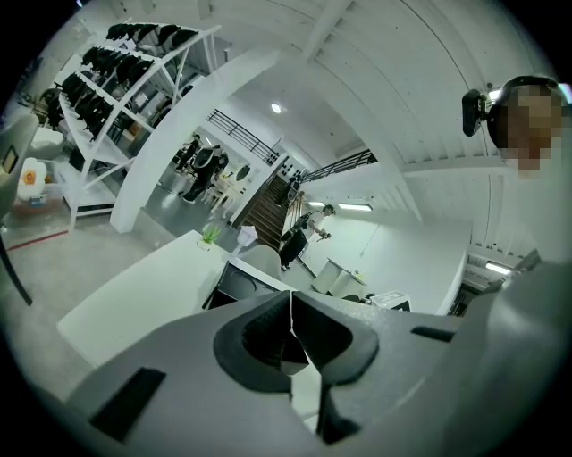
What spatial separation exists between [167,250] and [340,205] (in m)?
4.011

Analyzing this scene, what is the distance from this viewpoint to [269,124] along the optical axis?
5865 mm

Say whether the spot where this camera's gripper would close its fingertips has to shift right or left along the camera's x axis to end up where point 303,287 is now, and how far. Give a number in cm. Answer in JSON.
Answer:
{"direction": "right", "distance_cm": 36.4}

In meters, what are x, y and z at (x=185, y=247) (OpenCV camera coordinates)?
(-0.351, 0.074, 0.401)

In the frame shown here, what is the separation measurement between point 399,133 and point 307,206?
3.701 m

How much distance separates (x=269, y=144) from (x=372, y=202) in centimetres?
561.9

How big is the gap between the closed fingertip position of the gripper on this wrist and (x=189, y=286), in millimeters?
333

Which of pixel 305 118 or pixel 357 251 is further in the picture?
pixel 305 118

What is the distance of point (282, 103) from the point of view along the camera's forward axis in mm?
4735

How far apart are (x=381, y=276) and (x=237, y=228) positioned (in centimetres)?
317.1

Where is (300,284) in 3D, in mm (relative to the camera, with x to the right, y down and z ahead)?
(318, 1330, 2947)

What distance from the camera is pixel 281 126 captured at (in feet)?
19.356

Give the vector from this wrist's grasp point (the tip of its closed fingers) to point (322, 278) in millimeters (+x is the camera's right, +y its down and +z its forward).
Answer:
(794, 1141, 2791)

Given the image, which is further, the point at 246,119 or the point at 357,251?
the point at 246,119

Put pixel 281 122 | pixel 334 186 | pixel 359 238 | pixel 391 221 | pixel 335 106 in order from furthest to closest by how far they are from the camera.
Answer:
pixel 281 122 → pixel 334 186 → pixel 359 238 → pixel 391 221 → pixel 335 106

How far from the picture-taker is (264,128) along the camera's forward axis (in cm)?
588.8

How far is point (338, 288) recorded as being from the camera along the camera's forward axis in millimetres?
2598

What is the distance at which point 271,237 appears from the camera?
3.550m

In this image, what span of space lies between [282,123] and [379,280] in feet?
24.388

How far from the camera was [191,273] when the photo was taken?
1.087 ft

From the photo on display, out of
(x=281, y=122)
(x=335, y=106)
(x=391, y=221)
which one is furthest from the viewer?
(x=281, y=122)

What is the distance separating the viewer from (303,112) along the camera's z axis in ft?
15.558

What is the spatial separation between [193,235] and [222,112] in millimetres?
7892

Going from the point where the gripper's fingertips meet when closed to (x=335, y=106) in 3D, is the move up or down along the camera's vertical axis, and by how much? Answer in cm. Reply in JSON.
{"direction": "up", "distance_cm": 152.5}

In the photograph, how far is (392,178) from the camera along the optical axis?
1.708 metres

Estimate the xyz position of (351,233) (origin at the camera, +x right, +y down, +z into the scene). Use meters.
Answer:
(1.762, 0.187, 3.463)

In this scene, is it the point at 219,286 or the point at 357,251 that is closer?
the point at 219,286
